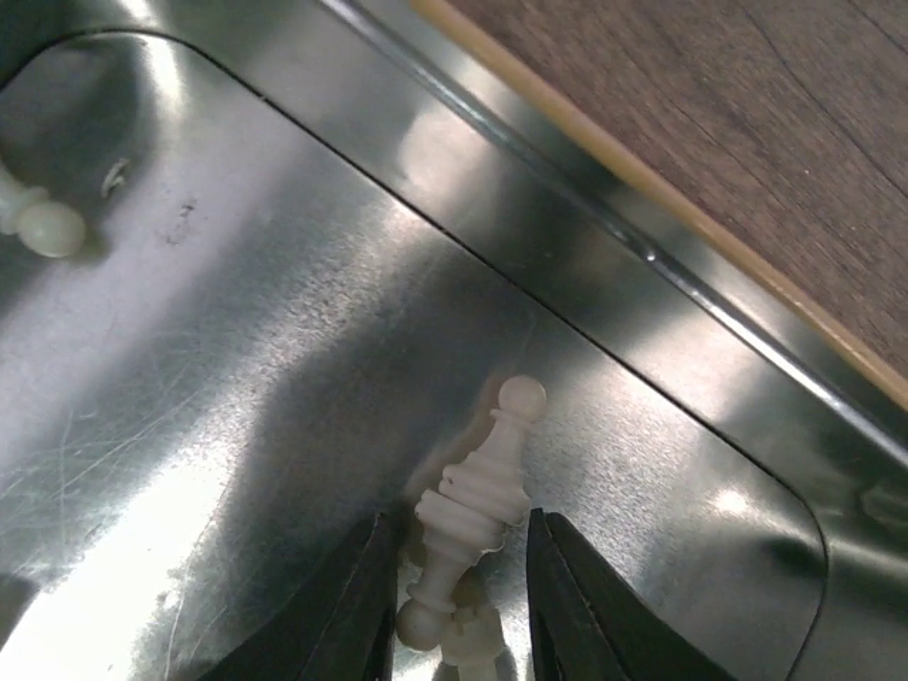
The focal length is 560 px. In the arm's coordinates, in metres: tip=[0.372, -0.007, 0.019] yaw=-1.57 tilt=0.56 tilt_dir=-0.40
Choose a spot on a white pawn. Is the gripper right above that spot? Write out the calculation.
White pawn: pixel (480, 497)
Going straight down, the gripper lands at: (463, 547)
Error right in the picture ≈ 0.002 m
Error up in the picture ≈ 0.010 m
Picture right, in the arm's axes = (cos(yaw), sin(yaw)) = (cos(-1.57), sin(-1.57)) = (0.001, -1.000)
Picture up, in the arm's axes = (-sin(yaw), cos(yaw)) = (1.000, 0.001)
Move = error right × picture right + error up × picture up = 0.002 × (0.001, -1.000) + 0.010 × (1.000, 0.001) = (0.010, -0.002) m
Target = tip + move = (0.372, -0.007) + (0.010, -0.002) = (0.382, -0.009) m
Length of the move = √(0.010² + (-0.002)²) = 0.010 m
Lined up (within 0.02 m)? 0.010 < 0.02, so yes
